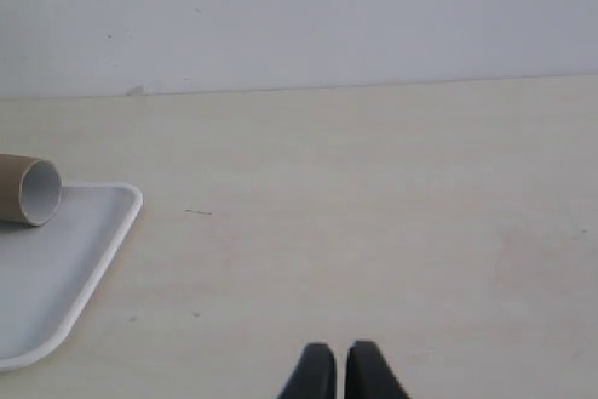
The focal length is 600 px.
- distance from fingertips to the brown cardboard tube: 41.1 cm
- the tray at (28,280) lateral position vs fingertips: 21.4 cm left
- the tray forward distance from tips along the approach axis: 27.6 cm
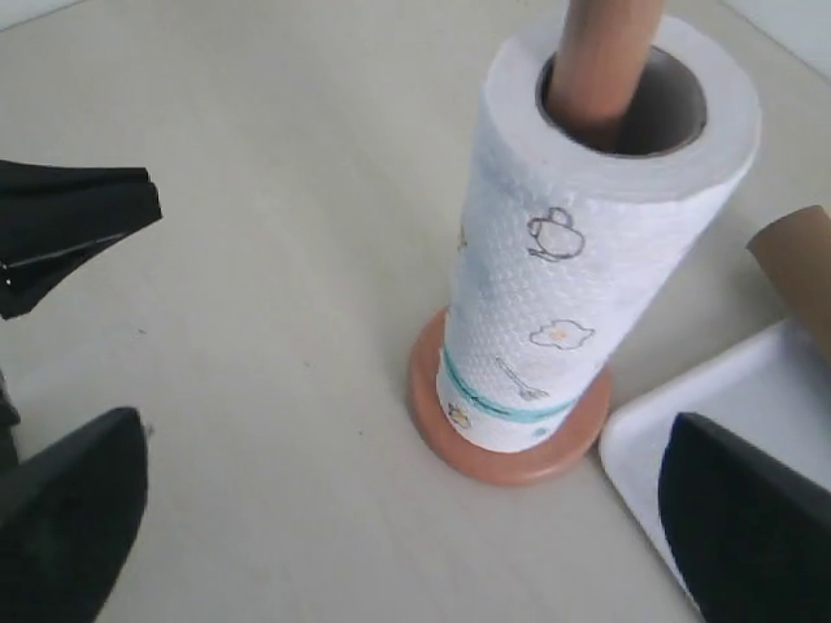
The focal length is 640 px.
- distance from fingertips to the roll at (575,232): 8.9 cm
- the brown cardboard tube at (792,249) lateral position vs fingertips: 24.1 cm right
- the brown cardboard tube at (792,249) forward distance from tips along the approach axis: 28.3 cm
